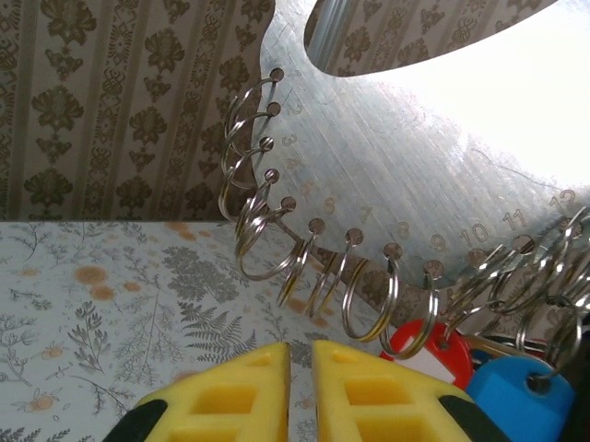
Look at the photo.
[request] Suppose the blue key seen at x=529, y=407 stays put and the gripper edges left from the camera's view. Does the gap between them shrink?
[reply] No
[request] If the gripper moved sideways into the blue key seen at x=529, y=407, which side of the gripper, left or right, would trail behind the contact, as the camera sees it?
[reply] Left
